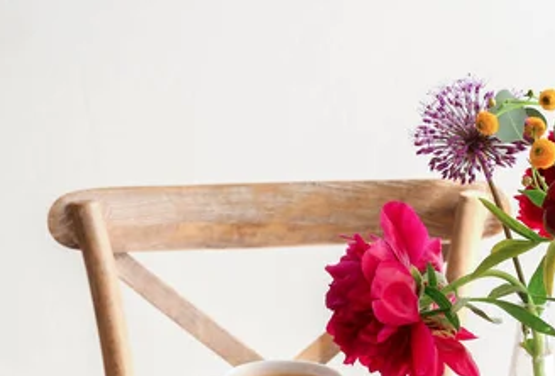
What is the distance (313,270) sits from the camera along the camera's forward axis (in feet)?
7.19

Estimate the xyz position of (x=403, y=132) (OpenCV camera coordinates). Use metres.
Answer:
(0.22, -0.10, 2.14)

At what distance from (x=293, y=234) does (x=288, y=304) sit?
78 cm

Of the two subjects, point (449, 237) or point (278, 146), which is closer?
point (449, 237)

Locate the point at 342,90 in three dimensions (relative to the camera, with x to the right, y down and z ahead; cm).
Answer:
(12, -17, 213)

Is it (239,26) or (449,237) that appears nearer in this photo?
(449,237)

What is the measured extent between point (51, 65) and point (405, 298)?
147cm

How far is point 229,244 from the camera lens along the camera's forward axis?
143 centimetres

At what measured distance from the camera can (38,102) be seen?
2.12m

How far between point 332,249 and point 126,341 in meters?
0.87

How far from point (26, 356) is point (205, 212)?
0.91 meters

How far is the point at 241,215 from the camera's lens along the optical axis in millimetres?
1420

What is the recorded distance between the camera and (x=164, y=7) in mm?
2105

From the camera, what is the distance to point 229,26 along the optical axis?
2.11 m

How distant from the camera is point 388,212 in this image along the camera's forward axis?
782 mm

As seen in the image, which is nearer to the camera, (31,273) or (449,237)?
(449,237)

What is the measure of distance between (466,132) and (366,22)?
1342 mm

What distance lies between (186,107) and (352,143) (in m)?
0.30

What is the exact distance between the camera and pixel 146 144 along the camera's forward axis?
6.98ft

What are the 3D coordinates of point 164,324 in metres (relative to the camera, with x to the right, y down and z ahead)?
(-0.21, 0.25, 2.18)

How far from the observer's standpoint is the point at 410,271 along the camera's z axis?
77 cm
